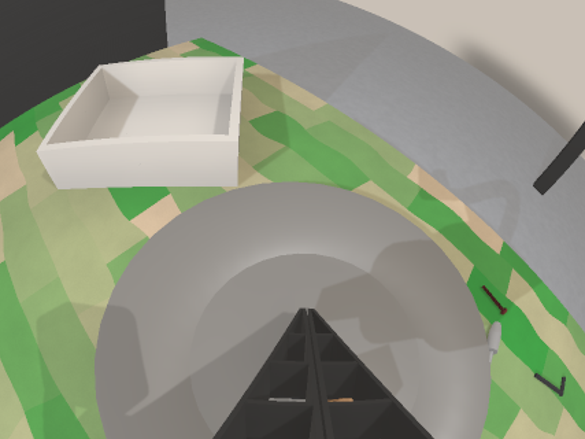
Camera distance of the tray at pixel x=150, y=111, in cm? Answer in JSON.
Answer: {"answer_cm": 23.0}
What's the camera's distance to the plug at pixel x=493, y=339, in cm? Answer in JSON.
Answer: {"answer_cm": 14.9}
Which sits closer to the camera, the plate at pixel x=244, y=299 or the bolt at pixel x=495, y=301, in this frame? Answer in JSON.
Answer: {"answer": "plate"}
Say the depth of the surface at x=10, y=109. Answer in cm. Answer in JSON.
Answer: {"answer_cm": 28.0}
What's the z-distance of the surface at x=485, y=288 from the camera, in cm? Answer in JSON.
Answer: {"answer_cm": 17.6}
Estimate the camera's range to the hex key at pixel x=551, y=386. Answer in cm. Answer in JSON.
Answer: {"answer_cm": 13.5}
